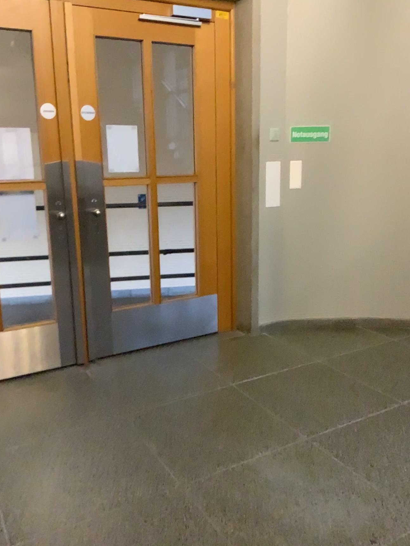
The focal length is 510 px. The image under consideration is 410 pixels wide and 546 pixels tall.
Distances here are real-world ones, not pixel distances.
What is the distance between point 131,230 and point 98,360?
92 centimetres

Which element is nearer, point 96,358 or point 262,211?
point 96,358

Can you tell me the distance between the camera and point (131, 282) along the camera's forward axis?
3.56 metres

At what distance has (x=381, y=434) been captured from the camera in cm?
252

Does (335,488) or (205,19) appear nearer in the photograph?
(335,488)

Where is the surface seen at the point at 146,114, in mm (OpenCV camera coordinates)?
(-385, -1042, 3303)

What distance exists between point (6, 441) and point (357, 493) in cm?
164

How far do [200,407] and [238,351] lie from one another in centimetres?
89

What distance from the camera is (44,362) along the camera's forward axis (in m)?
3.28

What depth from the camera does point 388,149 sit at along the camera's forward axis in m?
3.73

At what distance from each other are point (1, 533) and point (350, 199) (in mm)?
3085

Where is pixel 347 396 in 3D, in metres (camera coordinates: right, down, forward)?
(0.81, 0.70, 2.90)

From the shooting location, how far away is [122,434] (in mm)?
2534

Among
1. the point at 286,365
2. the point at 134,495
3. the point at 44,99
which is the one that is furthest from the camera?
the point at 286,365

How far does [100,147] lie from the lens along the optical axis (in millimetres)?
3207

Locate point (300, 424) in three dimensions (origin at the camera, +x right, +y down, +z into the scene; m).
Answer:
(0.49, 0.78, 2.61)

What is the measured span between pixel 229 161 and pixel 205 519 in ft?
7.97

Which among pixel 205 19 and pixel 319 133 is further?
pixel 319 133

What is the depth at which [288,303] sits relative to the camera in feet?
13.1

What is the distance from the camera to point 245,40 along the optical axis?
3.38 m

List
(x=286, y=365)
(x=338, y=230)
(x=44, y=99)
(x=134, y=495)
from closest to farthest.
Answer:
(x=134, y=495)
(x=44, y=99)
(x=286, y=365)
(x=338, y=230)

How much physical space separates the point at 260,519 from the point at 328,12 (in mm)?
3260

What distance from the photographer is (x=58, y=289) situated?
324 centimetres
